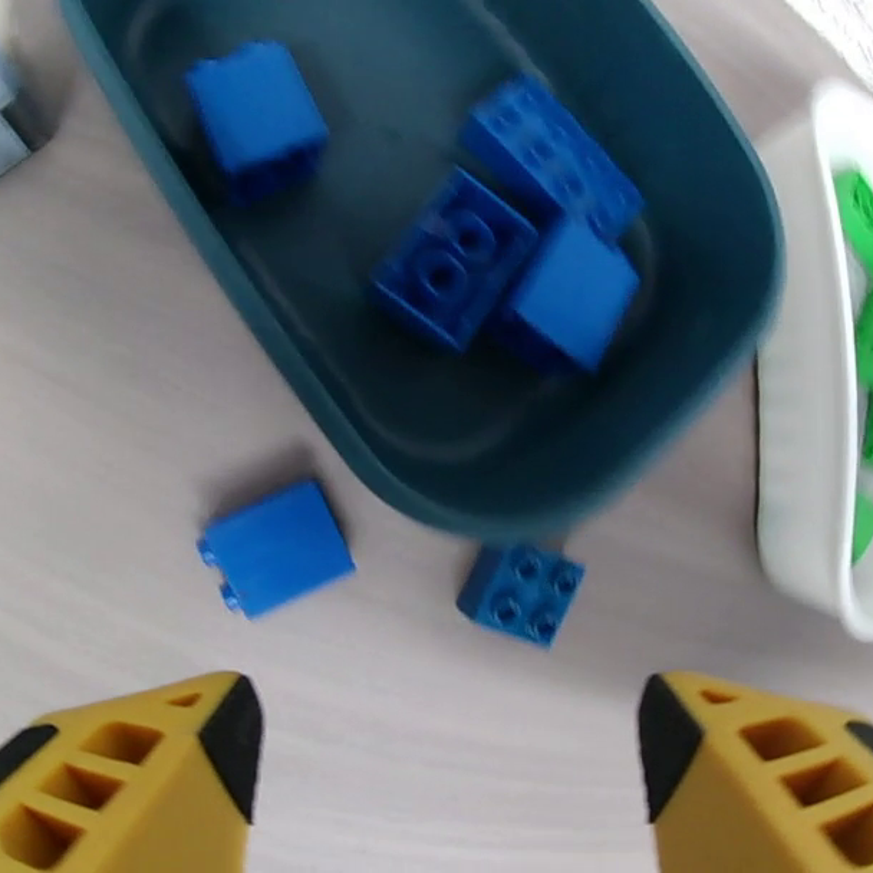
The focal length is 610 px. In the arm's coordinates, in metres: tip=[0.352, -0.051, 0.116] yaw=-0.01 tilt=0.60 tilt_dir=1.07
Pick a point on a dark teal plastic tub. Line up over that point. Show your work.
Dark teal plastic tub: at (715, 161)
Going straight down, the gripper lands at: (332, 585)
Gap right in the picture ≈ 0.115 m
Gap up in the picture ≈ 0.141 m
Picture right, in the arm's axes = (cos(yaw), sin(yaw)) = (cos(-0.01), sin(-0.01)) = (1.000, -0.010)
Picture up, in the arm's axes = (-sin(yaw), cos(yaw)) = (0.010, 1.000)
Move = gap right × picture right + gap up × picture up = 0.115 × (1.000, -0.010) + 0.141 × (0.010, 1.000) = (0.116, 0.140) m
Goal = tip + move = (0.352, -0.051) + (0.116, 0.140) = (0.468, 0.089) m
Distance to move = √(0.116² + 0.140²) = 0.182 m
Lined up before moving (within 0.02 m)? 0.182 ≥ 0.02, so no
